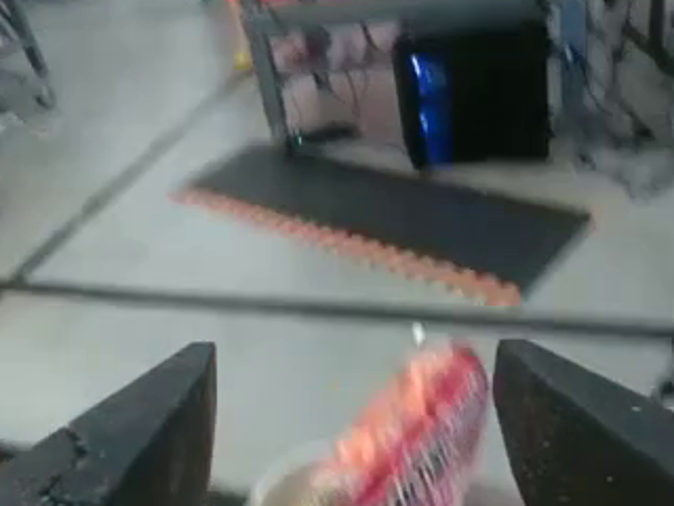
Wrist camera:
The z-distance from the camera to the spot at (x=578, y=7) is 2.11 metres.
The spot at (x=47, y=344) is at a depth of 1.89 metres.
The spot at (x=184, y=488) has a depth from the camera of 0.08 metres.
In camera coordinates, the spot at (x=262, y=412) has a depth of 1.55 metres.
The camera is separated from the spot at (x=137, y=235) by 2.33 metres.
